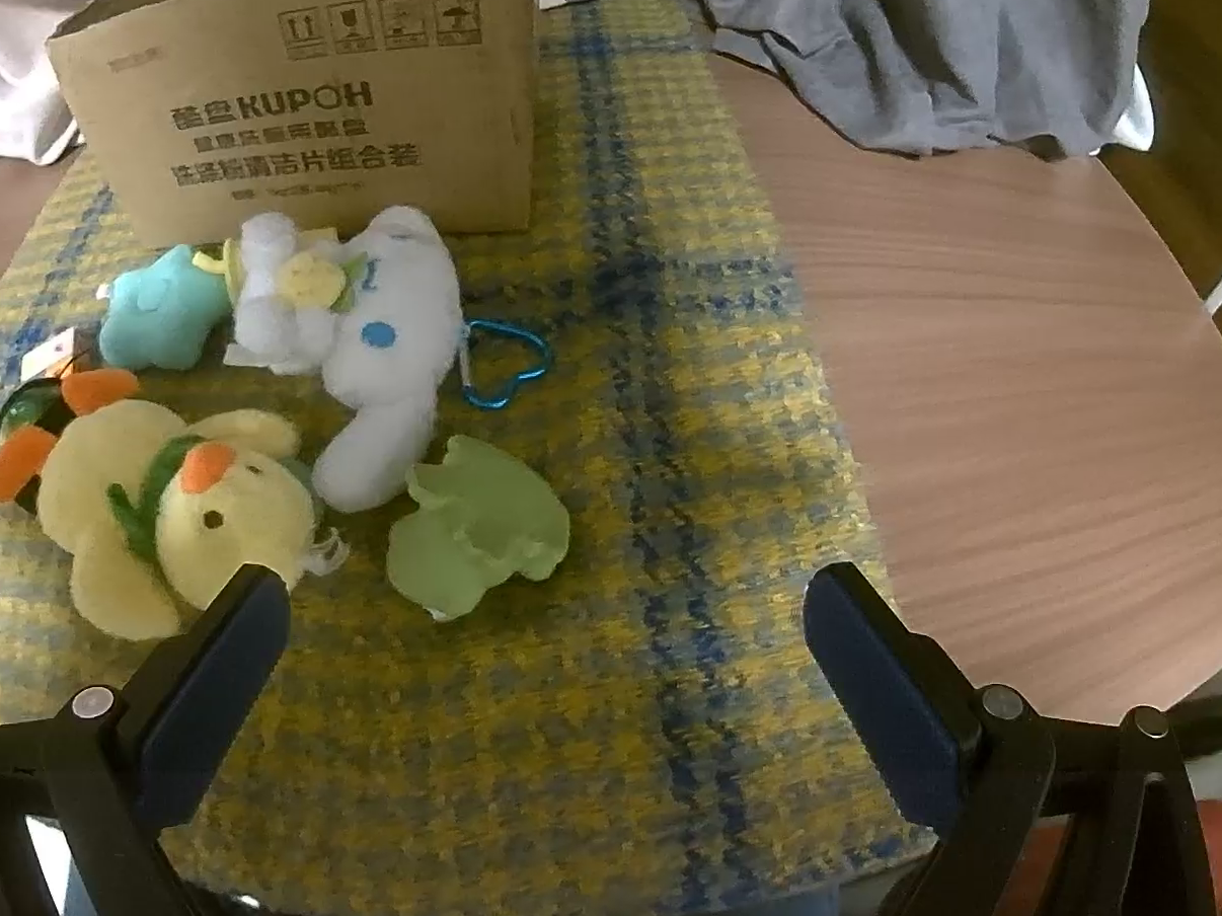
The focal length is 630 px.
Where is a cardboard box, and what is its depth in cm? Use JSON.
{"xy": [335, 65], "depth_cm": 22.3}
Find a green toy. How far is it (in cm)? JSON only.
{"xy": [487, 518], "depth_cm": 19.3}
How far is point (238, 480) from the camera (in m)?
0.177
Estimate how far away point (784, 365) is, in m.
0.261
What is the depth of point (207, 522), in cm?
16.7
